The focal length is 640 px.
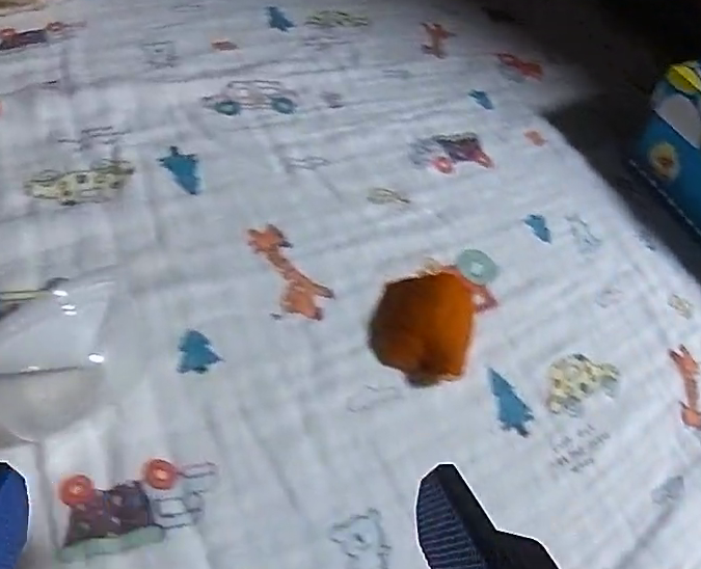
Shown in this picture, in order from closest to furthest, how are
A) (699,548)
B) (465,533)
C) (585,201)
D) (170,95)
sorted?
(465,533) → (699,548) → (170,95) → (585,201)

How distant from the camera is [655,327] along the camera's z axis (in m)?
0.318

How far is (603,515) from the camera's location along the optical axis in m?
0.240

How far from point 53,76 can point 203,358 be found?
0.189 metres

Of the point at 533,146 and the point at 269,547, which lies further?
the point at 533,146

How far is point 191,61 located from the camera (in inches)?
13.50

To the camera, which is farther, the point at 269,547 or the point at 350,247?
the point at 350,247

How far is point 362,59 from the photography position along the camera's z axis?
0.391 metres

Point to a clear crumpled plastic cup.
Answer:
[29, 371]

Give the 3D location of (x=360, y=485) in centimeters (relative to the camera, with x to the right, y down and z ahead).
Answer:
(0.5, 7.1, 22.0)

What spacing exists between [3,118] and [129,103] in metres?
0.065

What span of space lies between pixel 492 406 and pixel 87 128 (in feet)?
0.745

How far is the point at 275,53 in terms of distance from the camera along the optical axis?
1.214 ft

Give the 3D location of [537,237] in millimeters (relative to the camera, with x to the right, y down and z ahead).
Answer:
(100, -25, 331)

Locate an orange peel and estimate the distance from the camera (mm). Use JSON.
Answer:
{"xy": [423, 326], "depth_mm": 252}

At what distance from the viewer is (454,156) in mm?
351

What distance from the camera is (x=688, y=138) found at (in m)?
0.353

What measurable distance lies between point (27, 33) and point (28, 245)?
169 mm

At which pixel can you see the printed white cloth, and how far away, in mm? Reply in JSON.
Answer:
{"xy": [323, 53], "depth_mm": 382}

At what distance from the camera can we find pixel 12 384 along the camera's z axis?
0.176 metres
